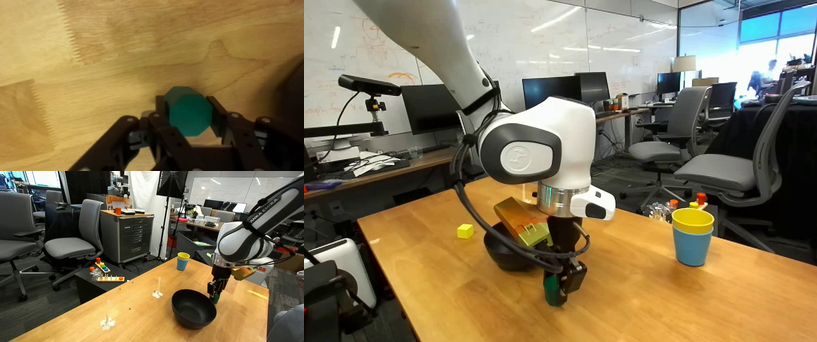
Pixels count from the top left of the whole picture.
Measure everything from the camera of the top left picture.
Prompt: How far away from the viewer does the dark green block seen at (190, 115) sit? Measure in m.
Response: 0.149

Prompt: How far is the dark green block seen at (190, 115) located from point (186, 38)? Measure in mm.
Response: 75

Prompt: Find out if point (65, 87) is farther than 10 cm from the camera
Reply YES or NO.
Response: YES

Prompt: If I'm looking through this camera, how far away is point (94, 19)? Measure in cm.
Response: 16.0

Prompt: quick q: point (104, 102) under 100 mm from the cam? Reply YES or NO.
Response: NO

